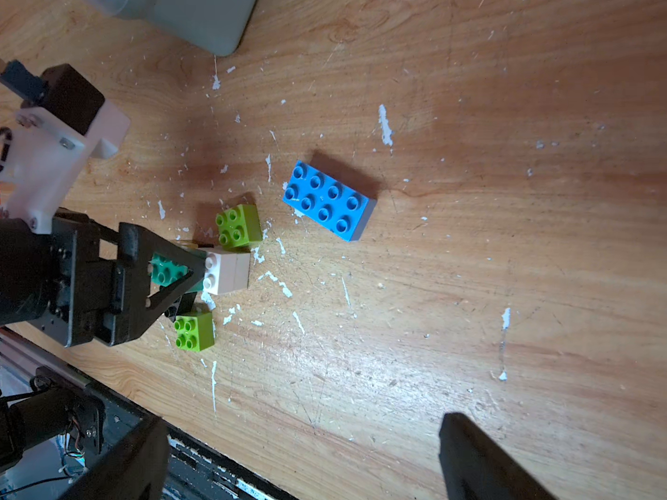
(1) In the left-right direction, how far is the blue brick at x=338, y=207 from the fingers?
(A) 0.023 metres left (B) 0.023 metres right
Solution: (B)
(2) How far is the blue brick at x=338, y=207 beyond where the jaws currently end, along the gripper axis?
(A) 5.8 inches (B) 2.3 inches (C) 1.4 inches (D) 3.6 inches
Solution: (A)
